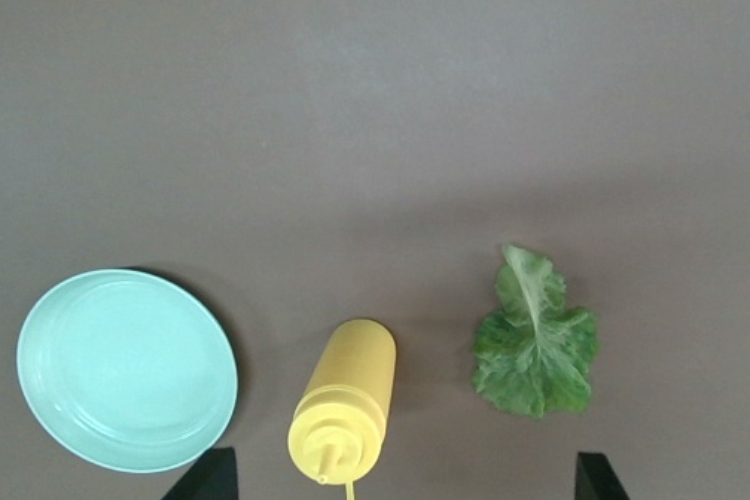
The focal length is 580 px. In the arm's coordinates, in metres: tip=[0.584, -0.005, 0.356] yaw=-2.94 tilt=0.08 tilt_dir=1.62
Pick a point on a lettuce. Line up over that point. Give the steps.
Lettuce: pixel (534, 344)
Where the gripper would land: (438, 245)
Error right in the picture ≈ 0.086 m
Error up in the picture ≈ -0.089 m
Picture right, in the arm's axes = (cos(yaw), sin(yaw)) = (cos(-2.94), sin(-2.94)) = (-0.980, -0.200)
Picture up, in the arm's axes = (-sin(yaw), cos(yaw)) = (0.200, -0.980)
Move = error right × picture right + error up × picture up = 0.086 × (-0.980, -0.200) + (-0.089) × (0.200, -0.980) = (-0.102, 0.070) m
Target = tip + move = (0.584, -0.005) + (-0.102, 0.070) = (0.482, 0.065) m
Length of the move = √((-0.102)² + 0.070²) = 0.124 m
Lined up before the move (within 0.02 m)? 0.124 ≥ 0.02, so no
